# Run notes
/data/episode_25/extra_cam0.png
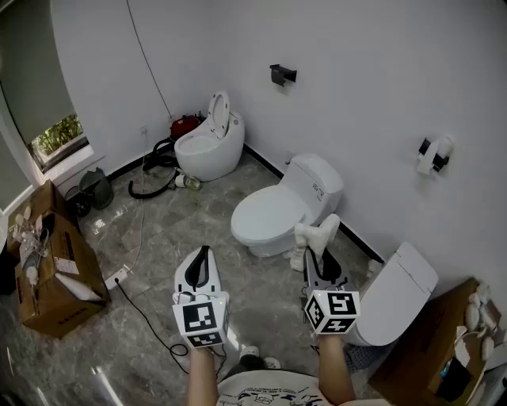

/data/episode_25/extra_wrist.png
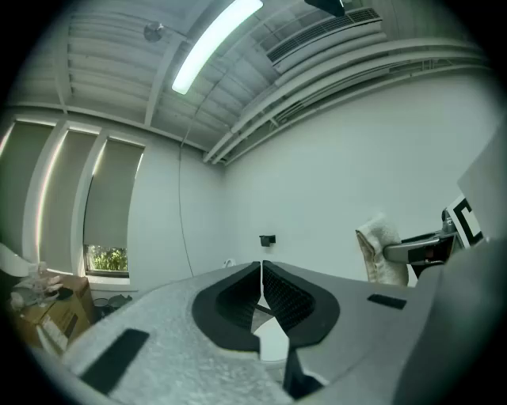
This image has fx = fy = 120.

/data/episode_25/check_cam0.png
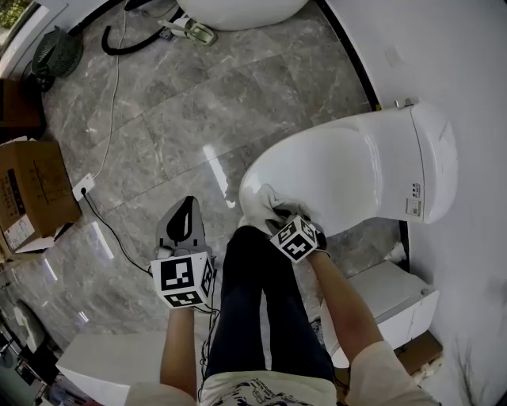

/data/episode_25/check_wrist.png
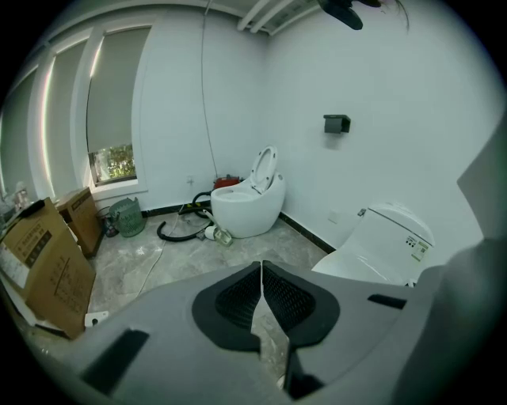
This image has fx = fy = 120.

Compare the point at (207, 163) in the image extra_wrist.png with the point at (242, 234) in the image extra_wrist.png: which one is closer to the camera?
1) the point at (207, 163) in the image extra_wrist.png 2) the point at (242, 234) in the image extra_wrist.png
2
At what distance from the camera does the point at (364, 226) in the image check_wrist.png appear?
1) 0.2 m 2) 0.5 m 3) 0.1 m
2
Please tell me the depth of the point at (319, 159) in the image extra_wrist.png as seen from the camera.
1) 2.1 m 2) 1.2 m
2
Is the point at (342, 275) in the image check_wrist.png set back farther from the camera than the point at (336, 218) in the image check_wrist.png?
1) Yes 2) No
2
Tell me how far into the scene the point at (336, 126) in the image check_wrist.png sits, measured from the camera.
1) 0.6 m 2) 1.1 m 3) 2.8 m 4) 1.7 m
1
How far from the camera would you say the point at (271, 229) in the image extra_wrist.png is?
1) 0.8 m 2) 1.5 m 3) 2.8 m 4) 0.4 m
2
